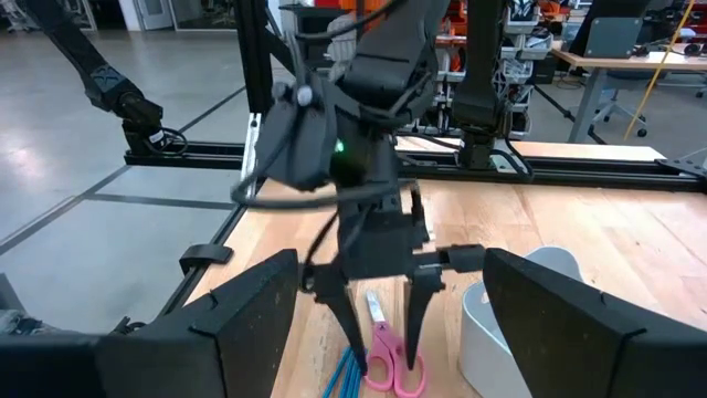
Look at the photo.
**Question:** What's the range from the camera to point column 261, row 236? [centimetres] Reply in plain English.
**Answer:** About 48.7 cm from the camera.

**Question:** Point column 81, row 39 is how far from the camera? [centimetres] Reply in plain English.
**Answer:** Estimated at 55.2 cm.

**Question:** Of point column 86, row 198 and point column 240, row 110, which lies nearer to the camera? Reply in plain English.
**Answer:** Point column 86, row 198.

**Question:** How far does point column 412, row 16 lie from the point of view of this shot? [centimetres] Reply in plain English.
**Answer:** Maybe 28.8 cm.

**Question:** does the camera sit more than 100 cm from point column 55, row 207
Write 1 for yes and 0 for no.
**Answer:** 1

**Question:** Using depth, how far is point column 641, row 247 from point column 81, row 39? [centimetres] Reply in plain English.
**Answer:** About 86.2 cm apart.

